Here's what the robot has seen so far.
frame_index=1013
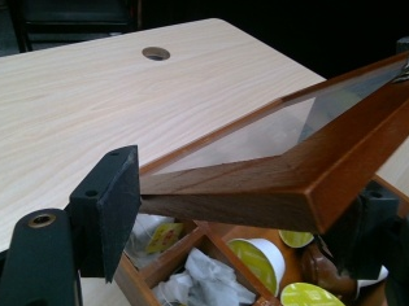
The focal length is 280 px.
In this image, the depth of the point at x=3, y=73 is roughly 37.3 centimetres.
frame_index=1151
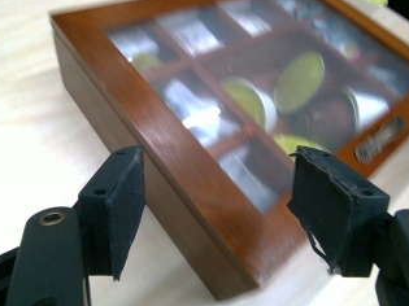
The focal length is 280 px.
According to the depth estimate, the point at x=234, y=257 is 11.9 centimetres from the camera.
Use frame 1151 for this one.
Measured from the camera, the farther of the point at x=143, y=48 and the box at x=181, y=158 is the point at x=143, y=48.
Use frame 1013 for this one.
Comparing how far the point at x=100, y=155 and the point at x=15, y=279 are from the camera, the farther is the point at x=100, y=155.
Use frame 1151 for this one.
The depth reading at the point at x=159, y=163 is 13.8 centimetres.
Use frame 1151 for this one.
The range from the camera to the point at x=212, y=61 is 19.9 centimetres.
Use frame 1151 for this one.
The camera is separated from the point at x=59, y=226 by 6.4 centimetres.
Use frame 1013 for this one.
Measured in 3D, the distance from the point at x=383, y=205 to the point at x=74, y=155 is 30.0 centimetres.
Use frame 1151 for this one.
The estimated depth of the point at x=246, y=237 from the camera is 12.3 centimetres.
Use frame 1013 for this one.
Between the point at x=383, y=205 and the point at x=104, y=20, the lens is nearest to the point at x=383, y=205.
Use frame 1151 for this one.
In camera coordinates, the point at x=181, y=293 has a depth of 15.9 centimetres.
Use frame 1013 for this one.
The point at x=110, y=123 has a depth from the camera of 34.9 centimetres.
